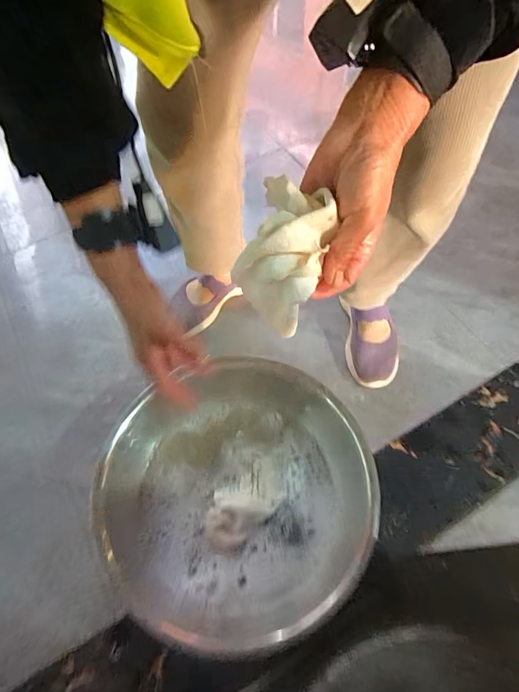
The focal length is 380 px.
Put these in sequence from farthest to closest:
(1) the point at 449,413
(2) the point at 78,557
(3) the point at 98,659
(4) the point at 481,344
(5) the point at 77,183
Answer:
(4) the point at 481,344 → (1) the point at 449,413 → (2) the point at 78,557 → (3) the point at 98,659 → (5) the point at 77,183

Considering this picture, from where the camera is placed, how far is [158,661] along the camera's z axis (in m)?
0.52

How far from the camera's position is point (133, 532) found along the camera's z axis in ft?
1.85

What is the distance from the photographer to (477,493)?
0.63 m

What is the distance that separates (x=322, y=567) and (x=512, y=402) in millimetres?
463

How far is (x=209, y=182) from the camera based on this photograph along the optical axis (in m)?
0.51

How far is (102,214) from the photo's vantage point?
13.91 inches

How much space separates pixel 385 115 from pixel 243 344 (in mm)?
545

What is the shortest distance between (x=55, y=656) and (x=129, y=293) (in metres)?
0.52

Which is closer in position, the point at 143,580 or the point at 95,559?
the point at 143,580

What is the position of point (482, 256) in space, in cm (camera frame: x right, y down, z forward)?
(51.4, -20.3, 89.5)

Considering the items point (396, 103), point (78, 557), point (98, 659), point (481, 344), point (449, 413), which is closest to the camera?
point (396, 103)

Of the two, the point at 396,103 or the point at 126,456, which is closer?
the point at 396,103

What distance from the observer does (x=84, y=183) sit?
0.35 metres

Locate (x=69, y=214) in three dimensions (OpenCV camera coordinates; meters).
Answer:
(-0.172, -0.118, 0.349)

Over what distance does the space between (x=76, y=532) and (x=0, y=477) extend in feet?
0.57

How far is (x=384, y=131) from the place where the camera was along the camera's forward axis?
268mm

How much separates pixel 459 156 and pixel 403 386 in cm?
41.6

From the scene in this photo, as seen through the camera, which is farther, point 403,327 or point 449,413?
point 403,327

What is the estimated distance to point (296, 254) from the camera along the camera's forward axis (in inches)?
11.40

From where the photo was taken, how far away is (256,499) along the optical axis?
1.923 feet

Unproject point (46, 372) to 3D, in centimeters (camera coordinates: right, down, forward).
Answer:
(-42.1, 5.3, 75.1)

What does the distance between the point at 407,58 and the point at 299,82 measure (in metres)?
0.96
